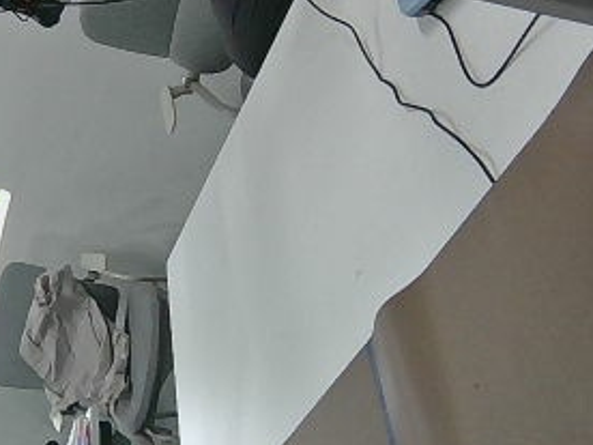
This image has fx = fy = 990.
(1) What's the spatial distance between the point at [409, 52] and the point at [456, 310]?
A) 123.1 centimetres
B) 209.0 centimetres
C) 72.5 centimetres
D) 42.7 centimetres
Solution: D
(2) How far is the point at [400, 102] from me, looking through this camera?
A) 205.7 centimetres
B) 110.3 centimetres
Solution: B
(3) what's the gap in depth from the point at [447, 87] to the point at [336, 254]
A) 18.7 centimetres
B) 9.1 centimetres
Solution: A
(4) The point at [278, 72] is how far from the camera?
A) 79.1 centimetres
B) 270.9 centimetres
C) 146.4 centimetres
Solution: C
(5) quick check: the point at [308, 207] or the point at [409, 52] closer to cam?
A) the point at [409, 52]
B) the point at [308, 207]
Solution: A
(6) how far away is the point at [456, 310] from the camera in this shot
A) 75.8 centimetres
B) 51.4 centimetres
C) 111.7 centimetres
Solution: A
